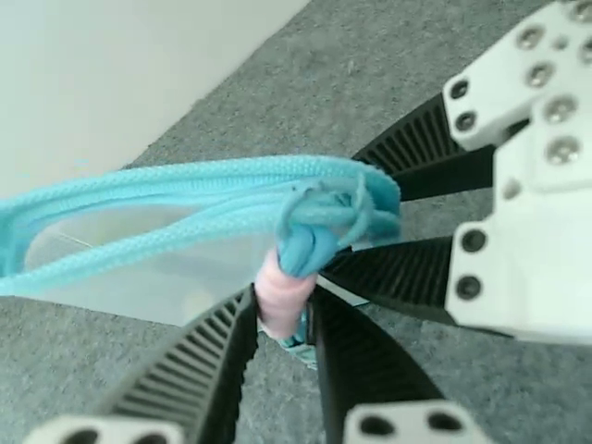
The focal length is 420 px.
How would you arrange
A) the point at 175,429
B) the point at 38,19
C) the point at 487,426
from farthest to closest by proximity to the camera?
1. the point at 38,19
2. the point at 487,426
3. the point at 175,429

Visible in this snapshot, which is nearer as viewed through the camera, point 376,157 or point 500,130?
point 500,130

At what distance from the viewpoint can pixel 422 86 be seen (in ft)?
1.227

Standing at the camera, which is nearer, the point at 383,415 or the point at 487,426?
the point at 383,415

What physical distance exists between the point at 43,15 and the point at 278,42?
238 millimetres

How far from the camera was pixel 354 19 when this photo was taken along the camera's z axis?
18.05 inches

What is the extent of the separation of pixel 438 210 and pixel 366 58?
0.639 feet

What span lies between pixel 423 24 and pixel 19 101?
1.272ft

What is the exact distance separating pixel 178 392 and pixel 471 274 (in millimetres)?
66

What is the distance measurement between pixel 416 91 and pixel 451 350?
0.229 metres

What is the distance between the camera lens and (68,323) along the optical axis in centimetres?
38.4

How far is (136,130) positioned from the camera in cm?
46.4

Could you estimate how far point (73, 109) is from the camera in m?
0.413

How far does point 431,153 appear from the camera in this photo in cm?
11.8

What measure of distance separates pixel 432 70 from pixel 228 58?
0.782ft

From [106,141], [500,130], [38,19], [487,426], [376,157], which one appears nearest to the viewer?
[500,130]

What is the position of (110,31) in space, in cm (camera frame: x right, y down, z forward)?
(-17.4, -18.2, 39.8)

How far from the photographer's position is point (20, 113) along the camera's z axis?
0.386 meters

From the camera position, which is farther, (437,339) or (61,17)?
(61,17)

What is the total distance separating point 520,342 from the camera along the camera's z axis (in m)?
0.245

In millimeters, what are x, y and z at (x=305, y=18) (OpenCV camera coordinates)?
(13, -240, 493)

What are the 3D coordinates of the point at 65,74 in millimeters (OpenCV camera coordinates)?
(-214, -139, 392)

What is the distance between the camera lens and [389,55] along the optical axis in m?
0.409
